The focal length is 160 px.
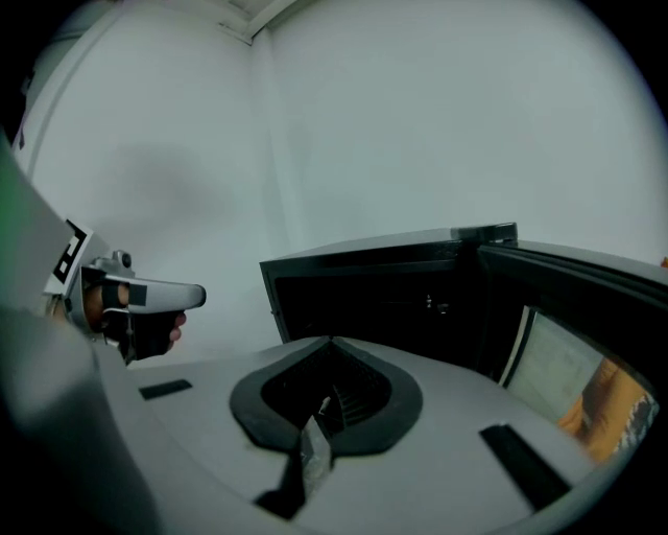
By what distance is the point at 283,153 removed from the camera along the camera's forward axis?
1.922 ft

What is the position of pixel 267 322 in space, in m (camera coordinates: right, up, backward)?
(-0.300, -0.271, -0.669)

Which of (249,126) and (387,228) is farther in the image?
(249,126)

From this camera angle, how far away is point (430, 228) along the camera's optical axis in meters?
0.428

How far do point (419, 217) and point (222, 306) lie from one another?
74.7 cm

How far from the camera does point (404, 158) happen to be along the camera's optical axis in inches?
16.18

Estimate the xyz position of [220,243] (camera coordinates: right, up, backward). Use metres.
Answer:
(-0.429, 0.074, -0.525)

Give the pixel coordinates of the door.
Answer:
[568, 334]

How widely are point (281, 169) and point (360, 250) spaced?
0.614m

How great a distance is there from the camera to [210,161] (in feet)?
1.540

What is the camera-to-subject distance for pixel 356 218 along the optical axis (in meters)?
0.538

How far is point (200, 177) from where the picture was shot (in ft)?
1.466

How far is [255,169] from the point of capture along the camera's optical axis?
0.654 meters

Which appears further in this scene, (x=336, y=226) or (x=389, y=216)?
(x=336, y=226)

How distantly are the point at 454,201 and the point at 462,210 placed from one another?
37 millimetres

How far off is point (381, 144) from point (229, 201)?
24.08 inches

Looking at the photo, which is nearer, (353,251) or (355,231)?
(353,251)

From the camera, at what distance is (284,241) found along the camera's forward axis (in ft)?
2.154
